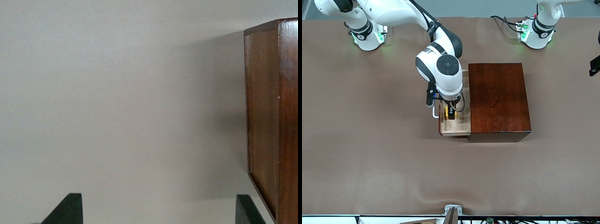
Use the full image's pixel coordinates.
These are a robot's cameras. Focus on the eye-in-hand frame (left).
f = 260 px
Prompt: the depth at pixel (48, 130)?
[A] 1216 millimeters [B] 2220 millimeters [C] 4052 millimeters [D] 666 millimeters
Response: D

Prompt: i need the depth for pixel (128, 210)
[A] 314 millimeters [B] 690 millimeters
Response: B

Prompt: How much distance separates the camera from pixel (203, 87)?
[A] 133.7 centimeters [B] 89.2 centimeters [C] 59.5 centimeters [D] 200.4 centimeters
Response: C

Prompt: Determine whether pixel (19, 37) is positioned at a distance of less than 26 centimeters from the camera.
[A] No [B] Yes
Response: A

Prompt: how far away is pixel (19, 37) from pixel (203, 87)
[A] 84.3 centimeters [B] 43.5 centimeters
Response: B

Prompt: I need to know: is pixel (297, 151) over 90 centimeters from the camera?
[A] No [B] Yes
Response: A

